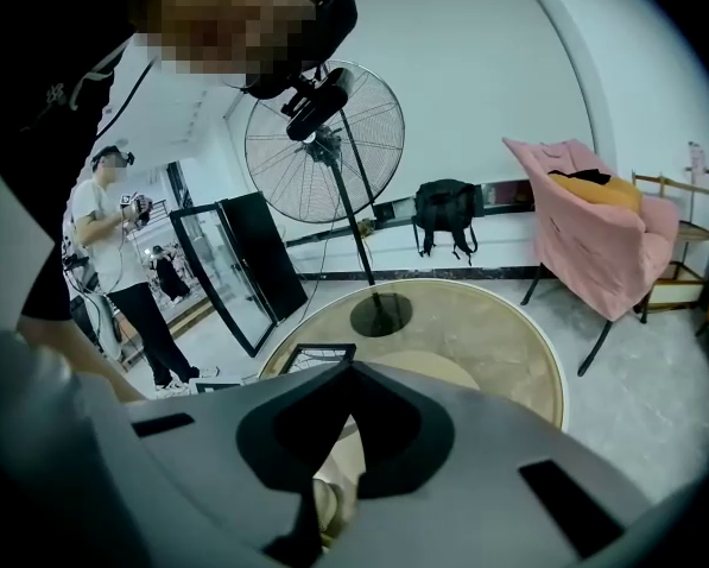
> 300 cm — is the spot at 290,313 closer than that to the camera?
yes
